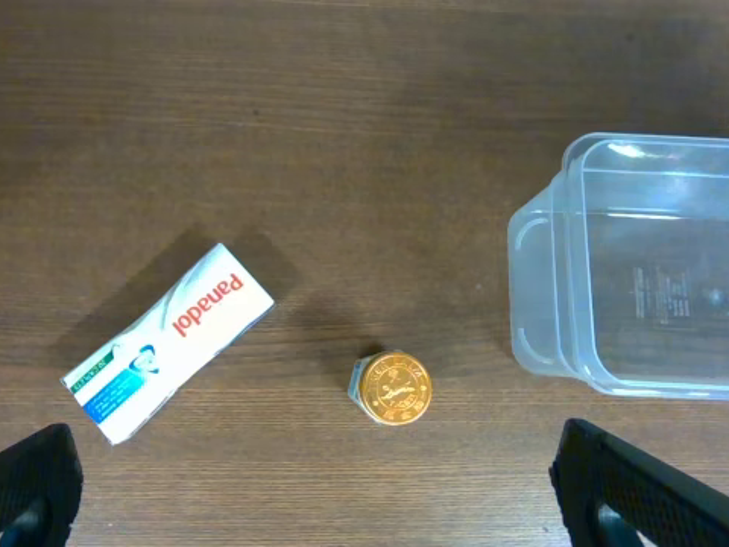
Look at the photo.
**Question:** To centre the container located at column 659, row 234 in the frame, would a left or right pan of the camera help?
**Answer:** right

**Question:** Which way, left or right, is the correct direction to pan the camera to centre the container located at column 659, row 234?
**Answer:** right

